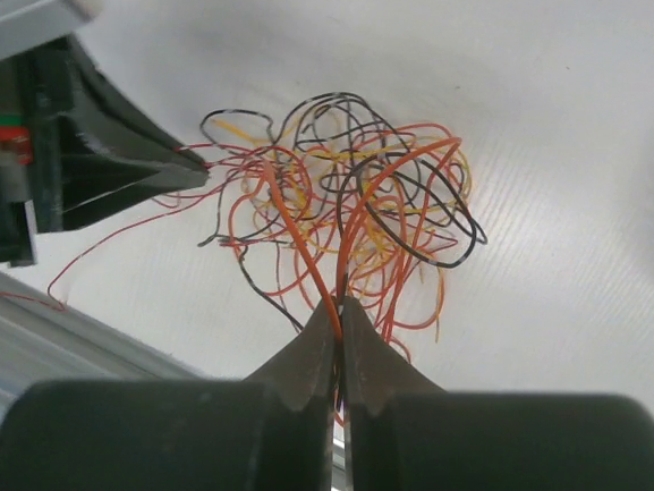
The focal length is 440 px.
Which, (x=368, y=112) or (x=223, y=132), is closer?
(x=368, y=112)

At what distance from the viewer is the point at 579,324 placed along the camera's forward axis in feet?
0.91

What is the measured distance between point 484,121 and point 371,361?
0.22 meters

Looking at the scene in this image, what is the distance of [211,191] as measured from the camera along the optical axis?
316 mm

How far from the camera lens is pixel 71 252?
34.8 centimetres

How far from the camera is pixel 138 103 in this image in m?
0.32

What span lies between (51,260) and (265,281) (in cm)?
17.9

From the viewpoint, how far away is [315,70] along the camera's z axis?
291 millimetres

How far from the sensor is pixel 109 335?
0.36 m

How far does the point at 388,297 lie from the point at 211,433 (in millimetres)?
275

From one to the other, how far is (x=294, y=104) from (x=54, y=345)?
0.922 ft

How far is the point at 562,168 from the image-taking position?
0.861 feet

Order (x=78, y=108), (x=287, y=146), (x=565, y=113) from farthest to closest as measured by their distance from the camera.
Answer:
(x=287, y=146) > (x=565, y=113) > (x=78, y=108)

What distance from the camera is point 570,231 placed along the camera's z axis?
268 millimetres

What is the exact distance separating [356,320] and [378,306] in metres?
0.18

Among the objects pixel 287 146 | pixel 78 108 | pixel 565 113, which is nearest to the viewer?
pixel 78 108

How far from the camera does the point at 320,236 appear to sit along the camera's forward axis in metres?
0.30

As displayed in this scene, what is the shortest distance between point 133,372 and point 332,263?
0.19 meters

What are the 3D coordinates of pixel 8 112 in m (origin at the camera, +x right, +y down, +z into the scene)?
(-0.109, -0.045, 0.154)

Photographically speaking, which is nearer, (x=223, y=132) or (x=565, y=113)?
(x=565, y=113)

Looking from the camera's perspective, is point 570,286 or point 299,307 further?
point 299,307

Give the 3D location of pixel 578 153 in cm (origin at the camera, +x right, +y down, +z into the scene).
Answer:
(15.2, -5.6, 25.9)

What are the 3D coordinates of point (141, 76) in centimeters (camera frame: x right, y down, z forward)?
(-12.9, -11.8, 31.2)
